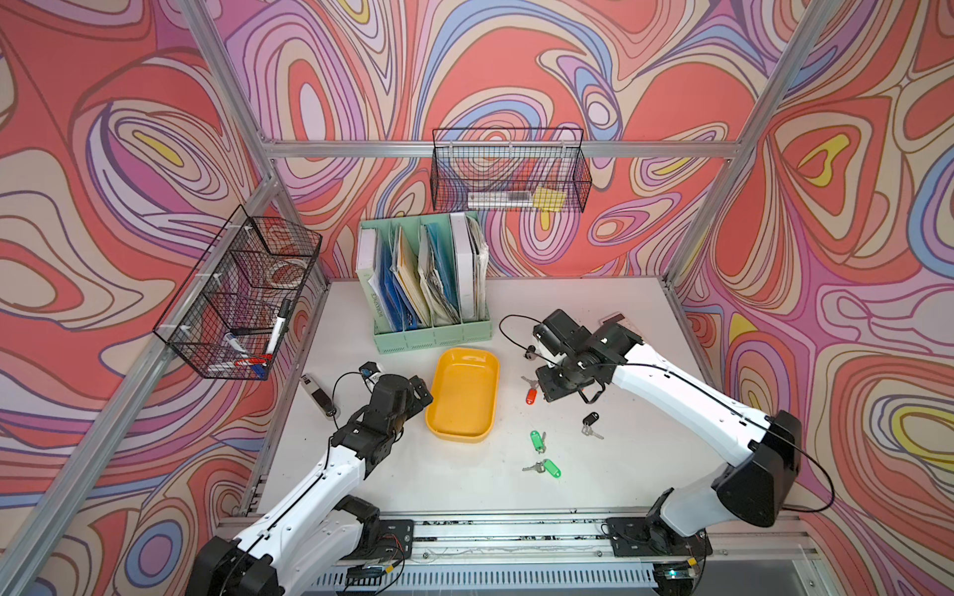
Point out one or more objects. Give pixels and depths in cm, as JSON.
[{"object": "key with green square-ish tag", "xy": [547, 464], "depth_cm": 84.7}, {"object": "key with long green tag", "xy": [538, 441], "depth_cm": 88.9}]
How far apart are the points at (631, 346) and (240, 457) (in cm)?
88.8
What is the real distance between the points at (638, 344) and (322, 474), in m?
0.492
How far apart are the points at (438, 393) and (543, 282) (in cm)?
53.9
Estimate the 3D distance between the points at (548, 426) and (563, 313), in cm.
41.1
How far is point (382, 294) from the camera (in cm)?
93.0
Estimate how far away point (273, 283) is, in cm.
83.5
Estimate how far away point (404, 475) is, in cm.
84.7
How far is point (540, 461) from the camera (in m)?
0.848
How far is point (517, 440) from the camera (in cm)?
88.8
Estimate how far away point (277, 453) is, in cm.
87.5
